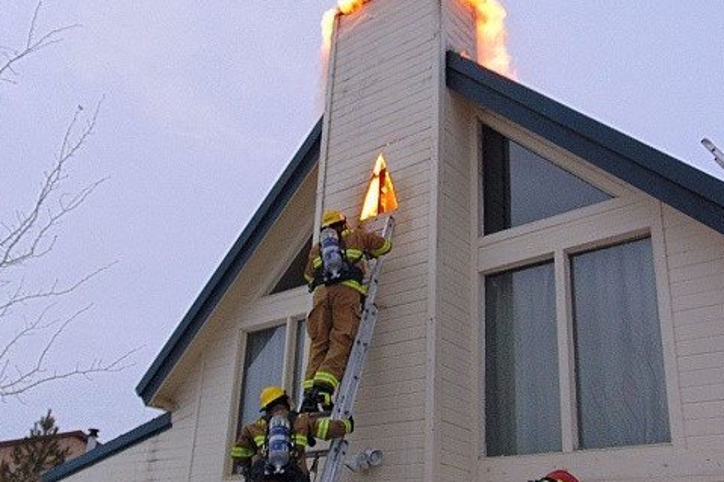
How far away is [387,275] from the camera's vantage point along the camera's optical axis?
8.20m

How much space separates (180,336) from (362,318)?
3.56 meters

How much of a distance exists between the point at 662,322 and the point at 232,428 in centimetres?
522

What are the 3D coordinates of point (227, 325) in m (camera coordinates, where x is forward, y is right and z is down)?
(10.53, -1.67, 1.05)

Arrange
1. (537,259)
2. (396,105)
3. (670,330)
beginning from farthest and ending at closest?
(396,105), (537,259), (670,330)

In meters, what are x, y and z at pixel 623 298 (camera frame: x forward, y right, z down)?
(7.01, 2.19, 0.48)

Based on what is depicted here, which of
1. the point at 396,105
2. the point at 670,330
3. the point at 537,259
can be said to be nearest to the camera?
the point at 670,330

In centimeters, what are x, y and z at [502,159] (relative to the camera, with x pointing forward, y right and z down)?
(857, 144, -83)

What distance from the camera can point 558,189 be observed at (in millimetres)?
7854

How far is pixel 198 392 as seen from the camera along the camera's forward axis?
1037cm

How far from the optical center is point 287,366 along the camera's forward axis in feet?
30.8

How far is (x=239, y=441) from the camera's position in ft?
23.2

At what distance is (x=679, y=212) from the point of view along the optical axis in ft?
22.3

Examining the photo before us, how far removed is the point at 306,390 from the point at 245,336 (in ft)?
11.1

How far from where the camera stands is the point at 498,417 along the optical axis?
7.41m

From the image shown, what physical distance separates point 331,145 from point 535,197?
8.68 ft

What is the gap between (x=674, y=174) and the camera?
639 centimetres

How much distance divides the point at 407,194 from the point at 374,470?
2.70m

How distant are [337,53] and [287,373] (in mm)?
3864

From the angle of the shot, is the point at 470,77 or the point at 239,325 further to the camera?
the point at 239,325

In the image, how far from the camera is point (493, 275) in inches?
317

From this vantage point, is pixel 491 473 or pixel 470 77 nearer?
pixel 491 473

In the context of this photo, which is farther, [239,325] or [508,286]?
[239,325]
